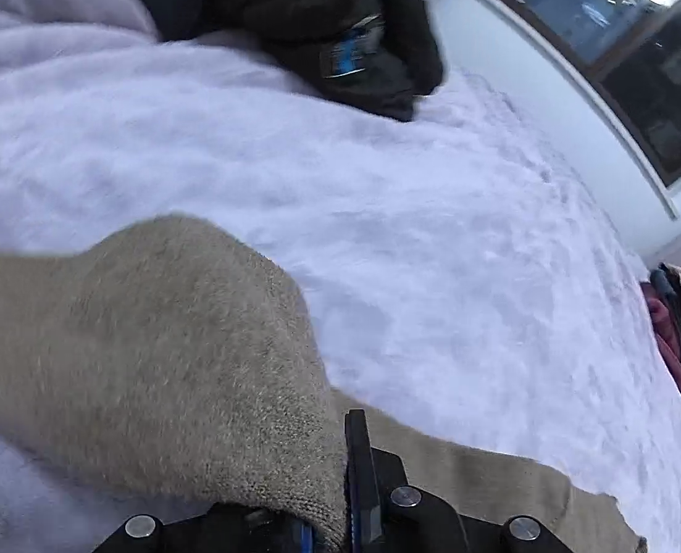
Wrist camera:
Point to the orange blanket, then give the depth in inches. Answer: No orange blanket in view, so I can't say.
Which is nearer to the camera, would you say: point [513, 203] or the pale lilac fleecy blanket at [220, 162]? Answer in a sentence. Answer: Weighing point [513, 203] against the pale lilac fleecy blanket at [220, 162] for camera distance, the nearer is the pale lilac fleecy blanket at [220, 162].
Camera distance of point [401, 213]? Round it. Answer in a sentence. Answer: Relative to the camera, point [401, 213] sits at a depth of 13 inches.
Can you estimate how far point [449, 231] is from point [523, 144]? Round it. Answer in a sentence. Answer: The real-world distance between point [523, 144] and point [449, 231] is approximately 25 inches.
